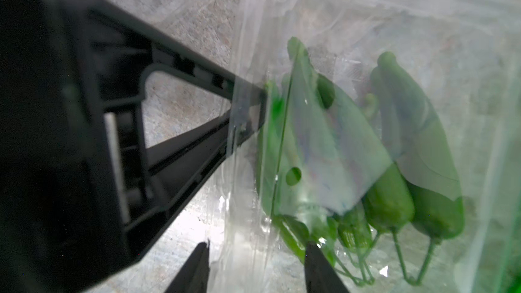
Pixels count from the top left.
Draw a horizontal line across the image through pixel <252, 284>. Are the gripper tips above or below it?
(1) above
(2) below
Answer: (1)
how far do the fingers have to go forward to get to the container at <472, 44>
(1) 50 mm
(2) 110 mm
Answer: (2)
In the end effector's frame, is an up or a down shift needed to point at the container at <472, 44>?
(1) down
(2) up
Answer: (2)
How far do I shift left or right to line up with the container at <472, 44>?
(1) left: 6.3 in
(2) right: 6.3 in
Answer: (2)
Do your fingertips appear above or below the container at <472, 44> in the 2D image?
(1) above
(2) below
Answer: (2)
